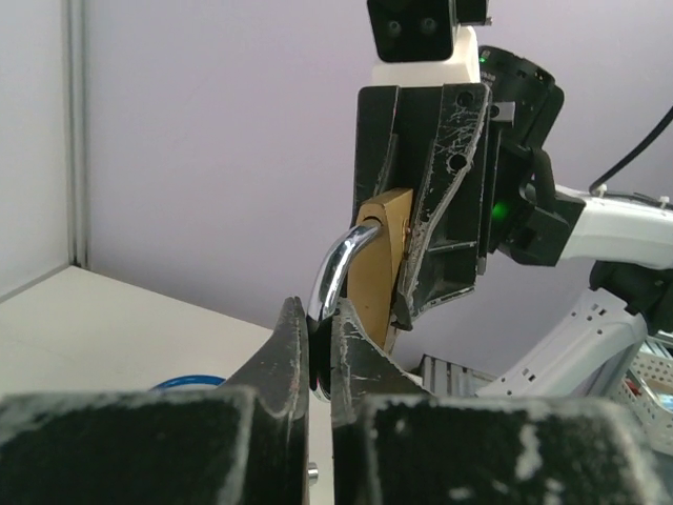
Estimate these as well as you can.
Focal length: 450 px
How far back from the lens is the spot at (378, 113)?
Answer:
Approx. 8.7 inches.
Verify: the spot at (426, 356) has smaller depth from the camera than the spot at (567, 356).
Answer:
Nope.
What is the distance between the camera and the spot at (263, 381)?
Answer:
Approx. 3.2 inches.
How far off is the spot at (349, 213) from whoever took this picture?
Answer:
Approx. 31.1 inches.
